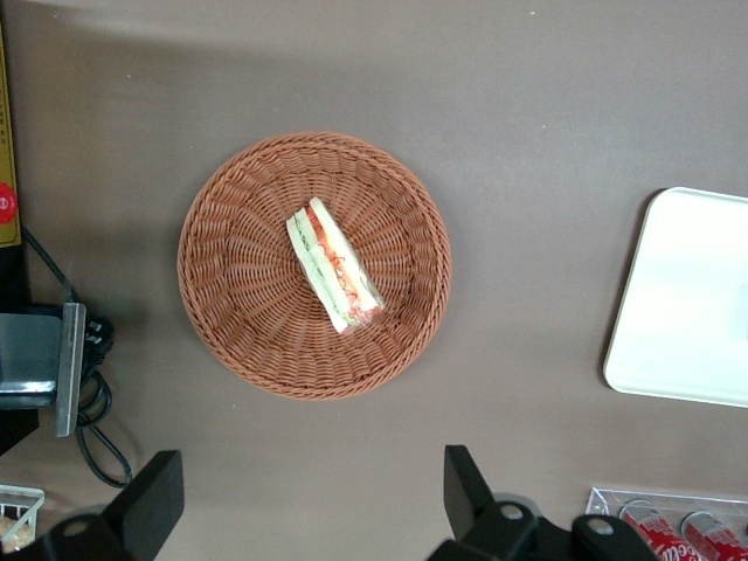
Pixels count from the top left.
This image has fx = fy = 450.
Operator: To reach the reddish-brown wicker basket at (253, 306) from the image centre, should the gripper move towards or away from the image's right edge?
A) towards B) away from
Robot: B
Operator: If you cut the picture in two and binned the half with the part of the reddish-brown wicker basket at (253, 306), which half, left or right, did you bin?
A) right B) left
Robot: B
